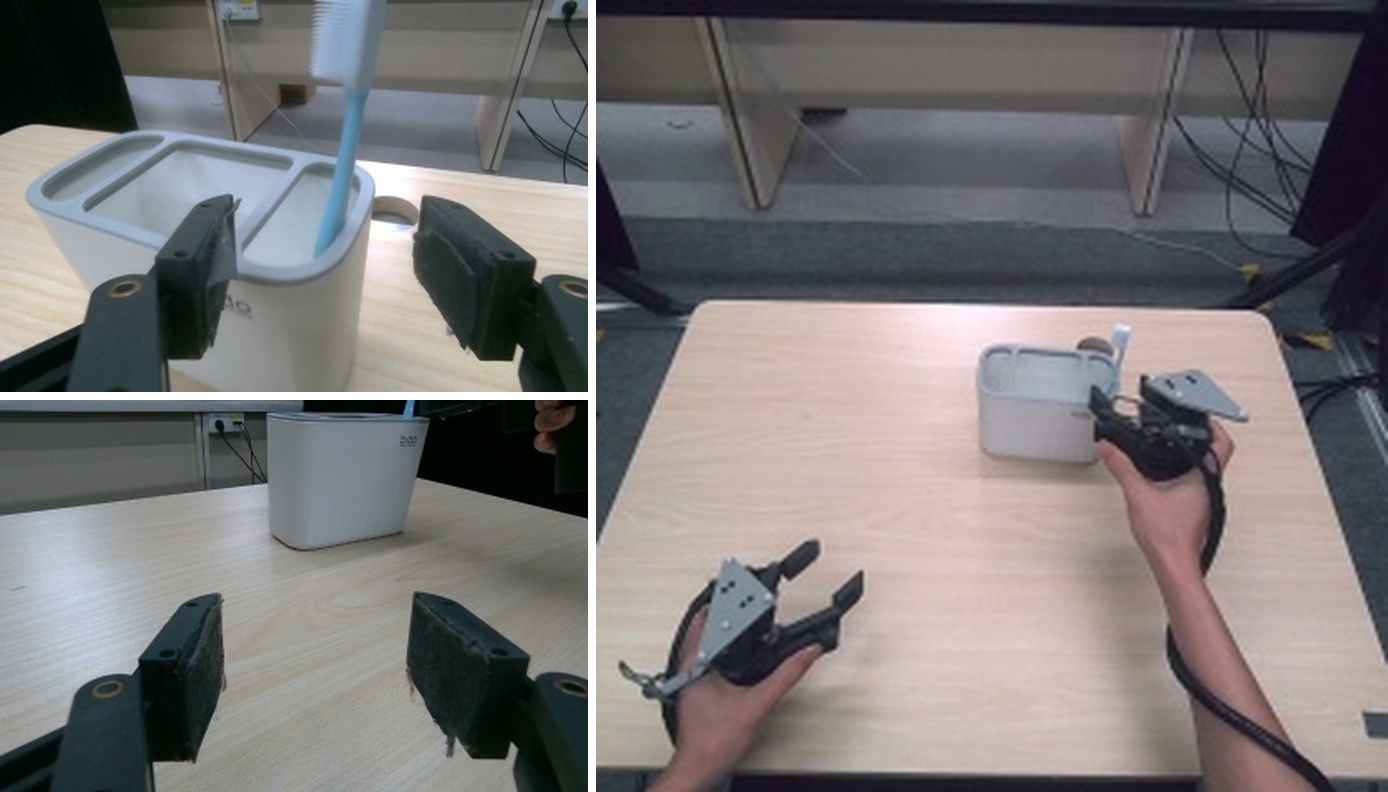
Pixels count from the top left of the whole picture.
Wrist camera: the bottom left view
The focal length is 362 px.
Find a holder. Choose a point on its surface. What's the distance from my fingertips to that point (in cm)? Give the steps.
Where the fingertips would meet: at (319, 616), depth ≈ 11.4 cm
Holder: at (342, 475), depth ≈ 31.1 cm
Ahead = object depth − fingertip depth = 31.1 − 11.4 = 19.7 cm
Right of the fingertips ≈ 3.7 cm
Down from the fingertips ≈ -10.9 cm
Total distance = √(ahead² + right² + down²) = √(19.7² + 3.7² + (-10.9)²) = 22.8 cm
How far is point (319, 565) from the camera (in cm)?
31.3
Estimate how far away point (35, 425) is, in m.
1.23
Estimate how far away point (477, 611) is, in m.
0.26
